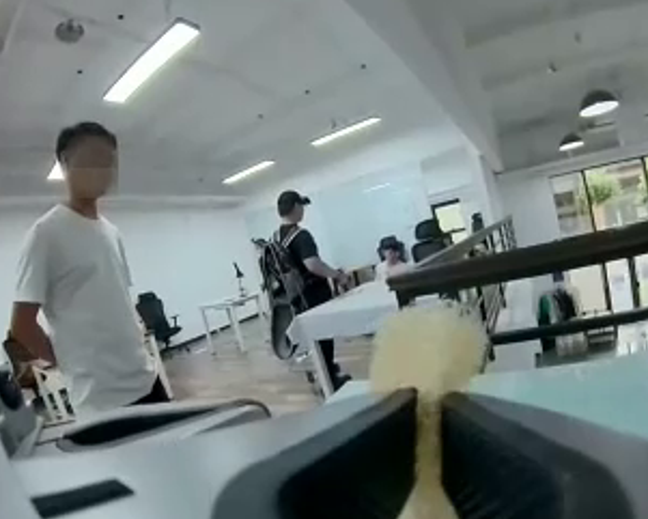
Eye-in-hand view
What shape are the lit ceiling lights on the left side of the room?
They are long, narrow rectangles.

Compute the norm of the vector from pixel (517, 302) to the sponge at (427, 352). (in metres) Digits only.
3.60

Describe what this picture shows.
A gripper holds a pale yellow, soft-looking object in a bright white office where a person in a white T-shirt stands on the left and others are near a table in the background.

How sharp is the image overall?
Soft and somewhat blurry

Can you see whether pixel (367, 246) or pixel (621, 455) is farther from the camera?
pixel (367, 246)

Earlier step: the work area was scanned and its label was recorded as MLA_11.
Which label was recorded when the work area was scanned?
MLA_11

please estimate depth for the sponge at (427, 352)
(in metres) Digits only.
0.11

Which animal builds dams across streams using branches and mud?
The beaver

